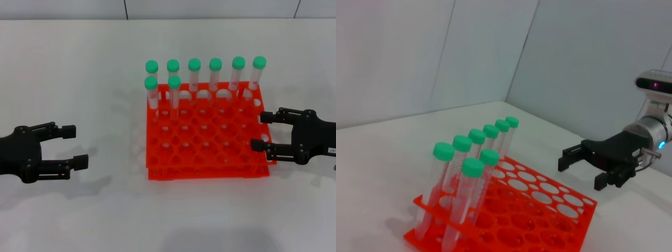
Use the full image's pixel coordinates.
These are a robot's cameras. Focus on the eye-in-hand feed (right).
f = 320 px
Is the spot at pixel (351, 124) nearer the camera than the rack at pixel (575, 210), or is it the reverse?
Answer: the rack at pixel (575, 210)
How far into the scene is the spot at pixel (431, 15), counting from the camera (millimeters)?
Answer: about 612 mm
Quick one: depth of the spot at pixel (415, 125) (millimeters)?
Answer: about 640 mm
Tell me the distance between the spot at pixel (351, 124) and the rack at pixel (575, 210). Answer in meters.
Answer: about 0.397 m
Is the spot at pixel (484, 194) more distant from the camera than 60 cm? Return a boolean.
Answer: false
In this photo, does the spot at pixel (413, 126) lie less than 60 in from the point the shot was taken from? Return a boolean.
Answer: true
